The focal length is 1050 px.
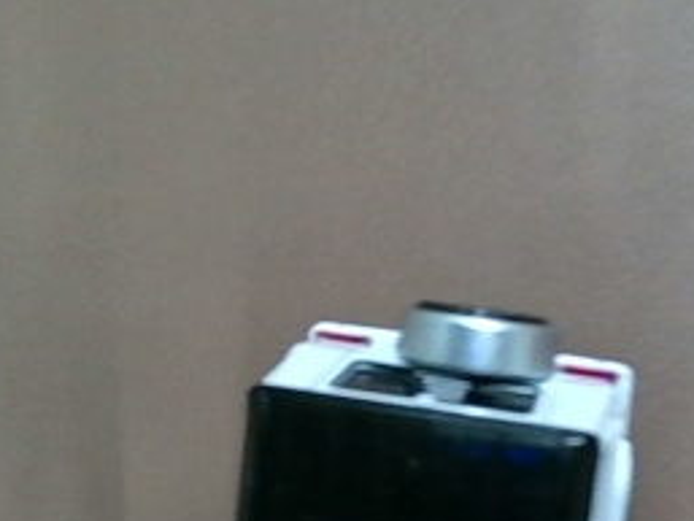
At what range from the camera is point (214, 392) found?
0.181 m

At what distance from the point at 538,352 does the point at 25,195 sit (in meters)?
0.104

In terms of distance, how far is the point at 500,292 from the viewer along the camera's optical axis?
0.171 metres

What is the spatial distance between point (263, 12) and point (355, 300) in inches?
1.98

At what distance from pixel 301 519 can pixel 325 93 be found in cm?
8.3

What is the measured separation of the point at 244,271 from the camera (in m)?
0.181

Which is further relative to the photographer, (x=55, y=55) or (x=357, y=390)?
(x=55, y=55)

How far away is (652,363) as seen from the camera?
165mm

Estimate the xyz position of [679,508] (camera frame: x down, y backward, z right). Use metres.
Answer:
(0.040, -0.163, 0.054)

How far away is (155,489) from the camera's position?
18.3 centimetres

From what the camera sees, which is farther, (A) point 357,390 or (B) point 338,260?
(B) point 338,260

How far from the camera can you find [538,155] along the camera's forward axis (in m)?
0.171

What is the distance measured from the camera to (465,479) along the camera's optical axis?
115mm

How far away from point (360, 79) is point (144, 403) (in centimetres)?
6.6

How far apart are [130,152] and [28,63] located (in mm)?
24

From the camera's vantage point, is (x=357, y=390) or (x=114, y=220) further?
(x=114, y=220)

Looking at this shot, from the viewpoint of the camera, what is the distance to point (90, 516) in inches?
7.31

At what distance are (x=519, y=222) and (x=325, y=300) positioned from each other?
35 millimetres

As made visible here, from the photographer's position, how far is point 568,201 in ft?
0.556

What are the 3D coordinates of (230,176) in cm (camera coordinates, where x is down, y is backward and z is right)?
(-1.4, -18.2, -1.9)

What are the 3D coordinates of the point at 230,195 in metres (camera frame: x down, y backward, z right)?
(-0.010, -0.182, -0.019)
